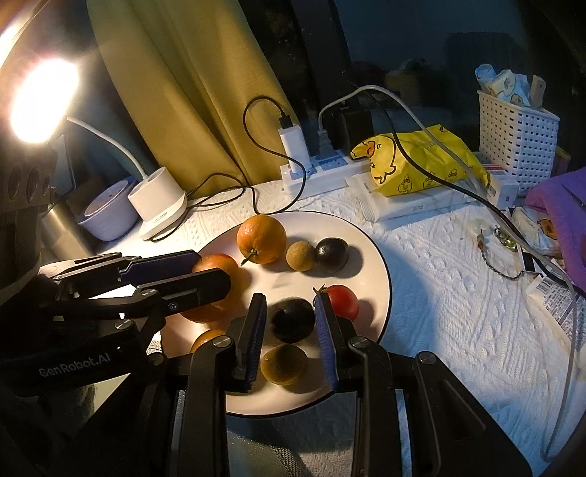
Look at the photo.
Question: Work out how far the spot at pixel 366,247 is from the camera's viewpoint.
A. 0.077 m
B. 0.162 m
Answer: B.

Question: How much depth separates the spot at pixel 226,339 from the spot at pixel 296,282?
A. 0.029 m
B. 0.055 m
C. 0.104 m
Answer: C.

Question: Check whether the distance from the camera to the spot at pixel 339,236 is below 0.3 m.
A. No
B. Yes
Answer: B.

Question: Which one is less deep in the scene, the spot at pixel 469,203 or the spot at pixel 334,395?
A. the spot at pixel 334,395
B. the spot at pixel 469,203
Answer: A.

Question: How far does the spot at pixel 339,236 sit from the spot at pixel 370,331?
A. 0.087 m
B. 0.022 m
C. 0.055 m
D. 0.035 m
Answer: A.

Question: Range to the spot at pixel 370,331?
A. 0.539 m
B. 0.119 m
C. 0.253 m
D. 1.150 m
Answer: B.

